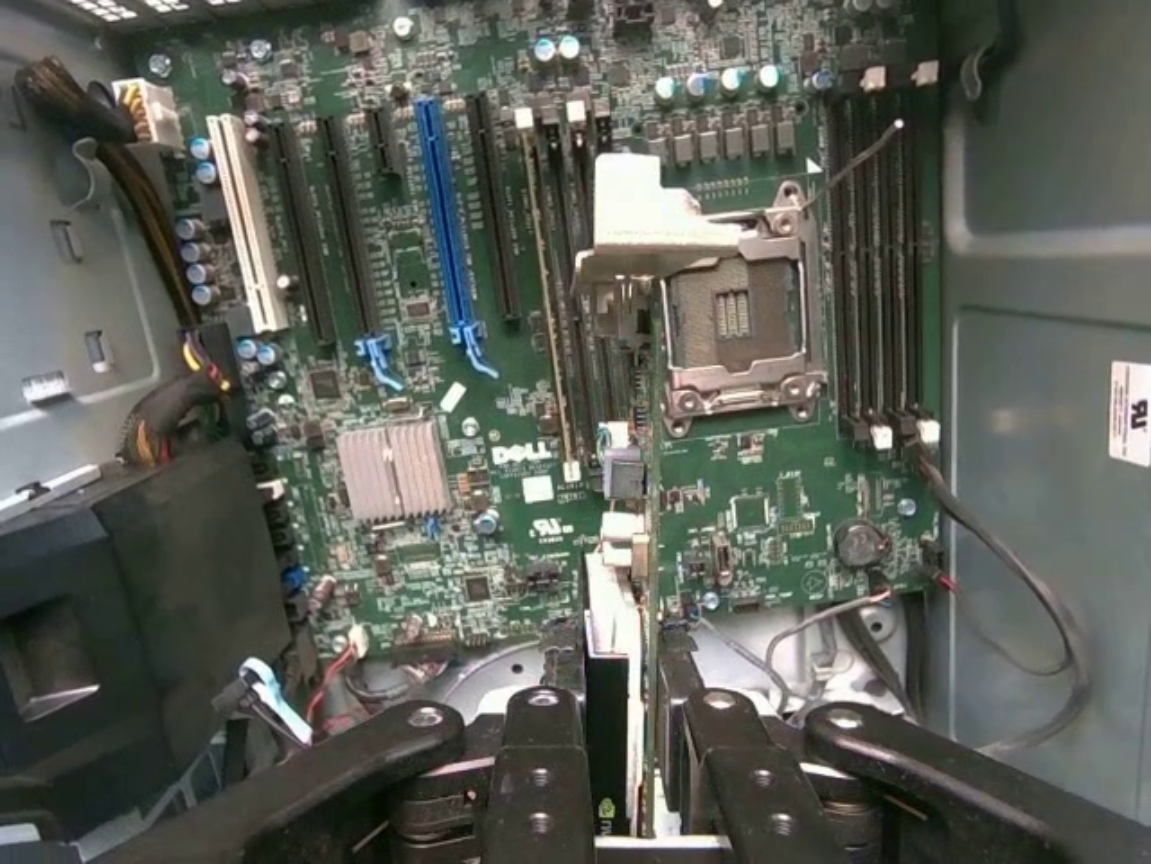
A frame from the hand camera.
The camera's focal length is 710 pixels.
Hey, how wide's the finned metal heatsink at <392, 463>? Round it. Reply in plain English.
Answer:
Width-wise, the finned metal heatsink at <392, 463> comes in at 4 cm.
